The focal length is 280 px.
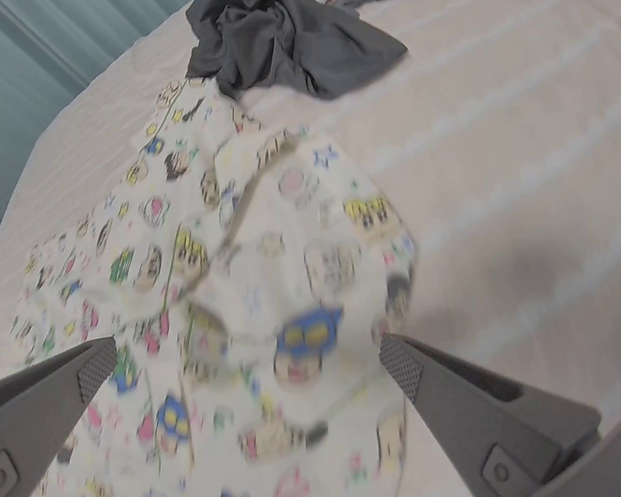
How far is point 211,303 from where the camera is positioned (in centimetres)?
21.8

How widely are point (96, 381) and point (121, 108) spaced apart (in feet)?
2.256

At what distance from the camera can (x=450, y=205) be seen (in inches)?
7.73

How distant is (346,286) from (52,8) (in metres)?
1.654

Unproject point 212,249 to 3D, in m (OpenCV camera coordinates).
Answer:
(-0.085, 0.002, 0.236)

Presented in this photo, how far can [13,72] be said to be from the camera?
0.719m

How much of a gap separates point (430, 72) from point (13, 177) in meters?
2.337

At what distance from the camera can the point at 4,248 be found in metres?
0.522

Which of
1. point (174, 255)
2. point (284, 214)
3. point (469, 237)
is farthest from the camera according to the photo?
point (174, 255)

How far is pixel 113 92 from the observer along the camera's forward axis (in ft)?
1.989

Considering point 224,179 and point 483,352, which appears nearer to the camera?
point 483,352

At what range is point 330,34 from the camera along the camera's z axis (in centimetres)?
25.2

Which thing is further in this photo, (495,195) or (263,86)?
(263,86)

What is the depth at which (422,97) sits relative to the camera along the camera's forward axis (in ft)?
0.773

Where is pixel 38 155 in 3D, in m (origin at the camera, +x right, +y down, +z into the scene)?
(-1.097, -0.350, 0.751)

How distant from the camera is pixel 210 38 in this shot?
278mm

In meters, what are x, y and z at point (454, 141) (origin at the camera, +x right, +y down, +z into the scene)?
(0.119, -0.081, 0.211)

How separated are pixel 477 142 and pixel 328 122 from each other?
0.137m

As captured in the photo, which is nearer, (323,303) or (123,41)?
(323,303)

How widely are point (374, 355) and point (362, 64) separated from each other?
25.9cm

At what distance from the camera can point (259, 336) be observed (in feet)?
0.659

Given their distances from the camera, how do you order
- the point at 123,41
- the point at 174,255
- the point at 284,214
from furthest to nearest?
the point at 123,41 → the point at 174,255 → the point at 284,214

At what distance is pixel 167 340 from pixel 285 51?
31.9cm
